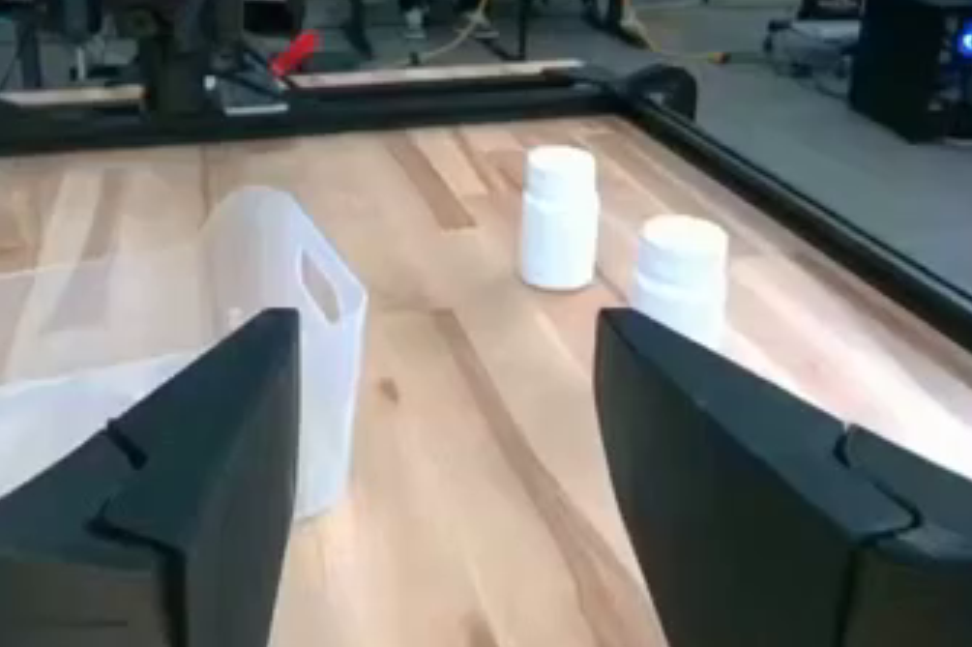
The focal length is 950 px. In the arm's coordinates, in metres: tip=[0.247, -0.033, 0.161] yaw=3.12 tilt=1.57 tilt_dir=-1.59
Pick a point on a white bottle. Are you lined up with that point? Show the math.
White bottle: at (561, 169)
Where the gripper would land, going straight down: below the picture
Error right in the picture ≈ 0.081 m
Error up in the picture ≈ 0.373 m
Picture right, in the arm's axes = (cos(yaw), sin(yaw)) = (cos(3.12), sin(3.12)) = (-1.000, 0.022)
Picture up, in the arm's axes = (-sin(yaw), cos(yaw)) = (-0.022, -1.000)
Move = error right * picture right + error up * picture up = 0.081 * (-1.000, 0.022) + 0.373 * (-0.022, -1.000) = (-0.089, -0.371) m
Target = tip + move = (0.247, -0.033) + (-0.089, -0.371) = (0.158, -0.404) m
Length of the move = sqrt((-0.089)^2 + (-0.371)^2) = 0.382 m
Lined up (within 0.02 m)? 0.382 >= 0.02, so no
